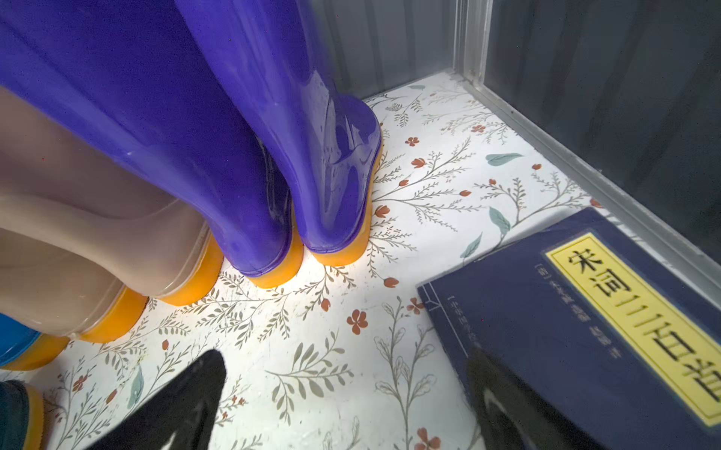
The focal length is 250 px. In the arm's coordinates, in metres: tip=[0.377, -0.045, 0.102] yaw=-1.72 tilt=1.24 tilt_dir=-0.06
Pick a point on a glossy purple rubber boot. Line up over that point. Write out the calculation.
Glossy purple rubber boot: pixel (316, 127)
Where the gripper would land: (385, 410)
Gap right in the image ≈ -0.008 m
Gap up in the image ≈ 0.097 m
Image right, in the arm's axes = (cos(yaw), sin(yaw)) = (cos(-1.72), sin(-1.72)) = (-0.149, -0.989)
Image up, in the arm's axes = (-sin(yaw), cos(yaw)) = (0.989, -0.149)
Move = gap right * image right + gap up * image up = -0.008 * (-0.149, -0.989) + 0.097 * (0.989, -0.149) = (0.097, -0.007) m
New position = tip + move = (0.377, -0.045) + (0.097, -0.007) = (0.474, -0.052) m
Length of the move = sqrt(0.097^2 + (-0.007)^2) = 0.097 m
Lined up already (within 0.02 m)? 0.097 >= 0.02, so no
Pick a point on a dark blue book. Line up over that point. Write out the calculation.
Dark blue book: pixel (579, 338)
Where the gripper would land: (385, 410)
Gap right in the image ≈ 0.115 m
Gap up in the image ≈ 0.025 m
Image right, in the arm's axes = (cos(yaw), sin(yaw)) = (cos(-1.72), sin(-1.72)) = (-0.149, -0.989)
Image up, in the arm's axes = (-sin(yaw), cos(yaw)) = (0.989, -0.149)
Move = gap right * image right + gap up * image up = 0.115 * (-0.149, -0.989) + 0.025 * (0.989, -0.149) = (0.008, -0.117) m
New position = tip + move = (0.377, -0.045) + (0.008, -0.117) = (0.385, -0.162) m
Length of the move = sqrt(0.008^2 + (-0.117)^2) = 0.117 m
Lined up already (within 0.02 m)? 0.117 >= 0.02, so no
